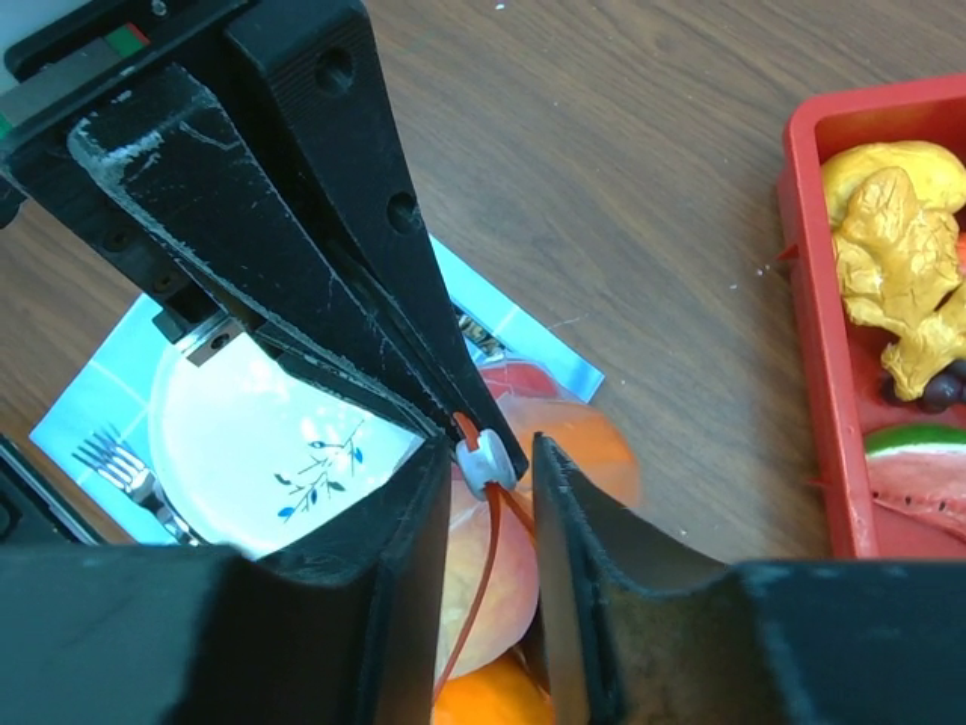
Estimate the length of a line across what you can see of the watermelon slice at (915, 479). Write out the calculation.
True span ≈ 5.8 cm
Edges: (915, 426), (915, 518)
Apparent span = 518 - 426 = 92 px
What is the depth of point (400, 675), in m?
0.072
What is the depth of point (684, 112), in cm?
41.2
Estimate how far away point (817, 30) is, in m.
0.406
